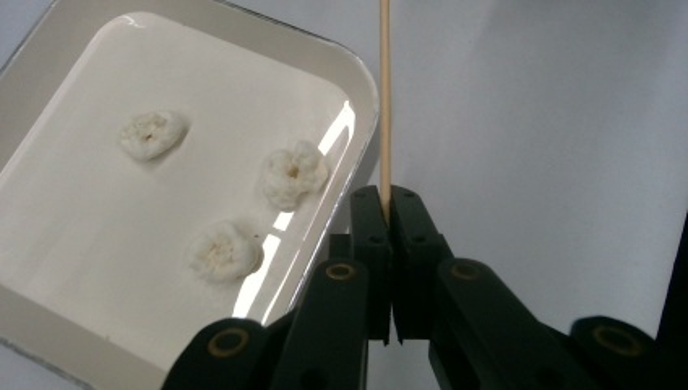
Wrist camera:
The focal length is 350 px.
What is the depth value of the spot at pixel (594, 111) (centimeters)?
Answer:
~15.1 centimeters
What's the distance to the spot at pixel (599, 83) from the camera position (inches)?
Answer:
~6.1 inches
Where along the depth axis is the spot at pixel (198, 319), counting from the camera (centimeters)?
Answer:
~13.7 centimeters
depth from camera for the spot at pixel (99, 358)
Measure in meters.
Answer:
~0.128 meters
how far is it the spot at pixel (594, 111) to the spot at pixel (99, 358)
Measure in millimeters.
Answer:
~221 millimeters
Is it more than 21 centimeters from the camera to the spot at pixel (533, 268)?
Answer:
no
